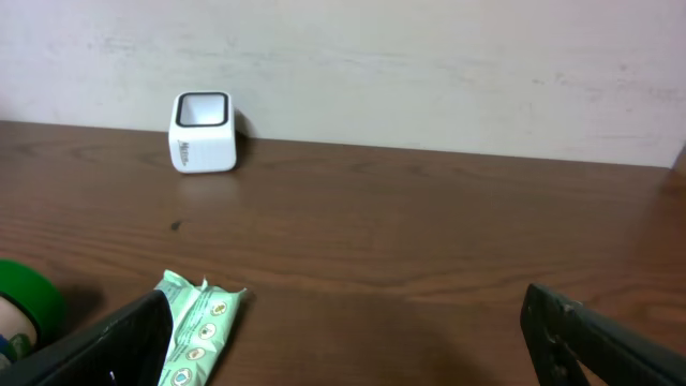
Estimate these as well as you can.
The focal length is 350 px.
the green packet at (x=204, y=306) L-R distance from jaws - Left by 10.6 centimeters.
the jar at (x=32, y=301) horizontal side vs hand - Left.
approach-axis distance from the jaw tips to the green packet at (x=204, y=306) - 13.4 centimeters.
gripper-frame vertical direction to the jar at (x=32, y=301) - Down.
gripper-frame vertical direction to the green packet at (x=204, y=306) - Down.
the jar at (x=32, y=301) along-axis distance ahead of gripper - 11.2 centimeters.
